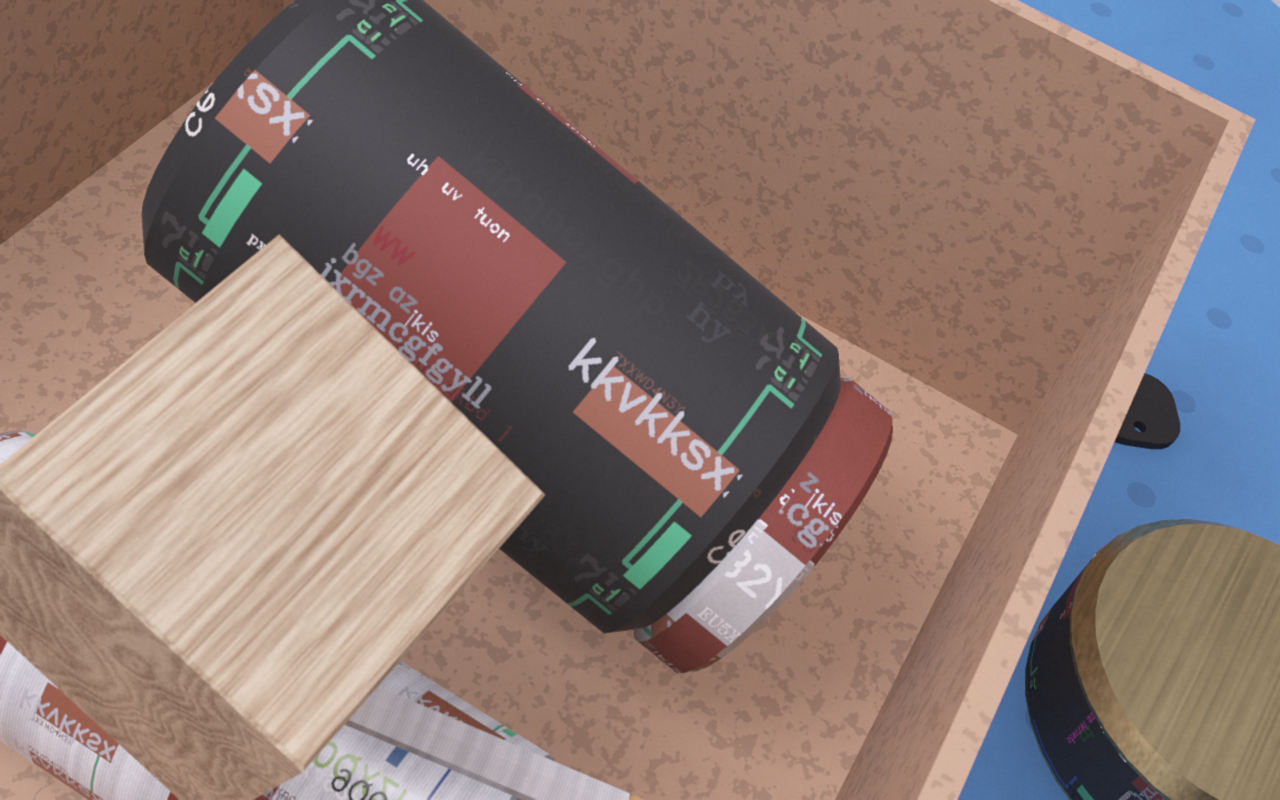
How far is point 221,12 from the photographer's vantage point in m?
0.425

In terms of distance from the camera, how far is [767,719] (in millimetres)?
350

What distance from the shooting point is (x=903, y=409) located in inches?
16.41

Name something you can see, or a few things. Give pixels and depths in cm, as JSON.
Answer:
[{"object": "jar", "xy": [535, 314], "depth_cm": 29.1}]

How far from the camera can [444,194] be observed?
0.291 m

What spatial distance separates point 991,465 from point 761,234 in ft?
0.293

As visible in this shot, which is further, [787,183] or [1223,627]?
[787,183]

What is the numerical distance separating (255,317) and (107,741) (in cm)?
9.2

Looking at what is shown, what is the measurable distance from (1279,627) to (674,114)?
19.9 cm

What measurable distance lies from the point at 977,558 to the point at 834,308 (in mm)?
112

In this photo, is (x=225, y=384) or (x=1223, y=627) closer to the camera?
(x=225, y=384)

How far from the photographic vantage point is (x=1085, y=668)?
341mm

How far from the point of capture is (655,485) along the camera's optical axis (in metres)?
0.294

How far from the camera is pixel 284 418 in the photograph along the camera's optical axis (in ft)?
0.747

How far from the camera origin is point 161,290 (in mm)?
390

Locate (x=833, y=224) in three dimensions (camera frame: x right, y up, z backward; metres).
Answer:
(0.052, 0.047, -0.403)

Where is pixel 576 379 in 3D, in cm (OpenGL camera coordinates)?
(-1.2, 0.4, -29.2)

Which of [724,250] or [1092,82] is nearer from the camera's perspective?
[1092,82]
